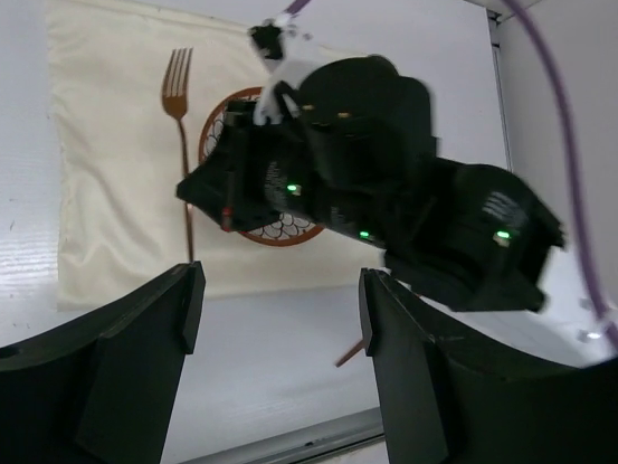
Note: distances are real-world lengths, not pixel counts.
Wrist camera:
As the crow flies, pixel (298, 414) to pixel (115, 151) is 0.394 meters.
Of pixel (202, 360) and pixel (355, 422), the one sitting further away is pixel (355, 422).
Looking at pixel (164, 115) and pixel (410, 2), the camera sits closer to pixel (164, 115).
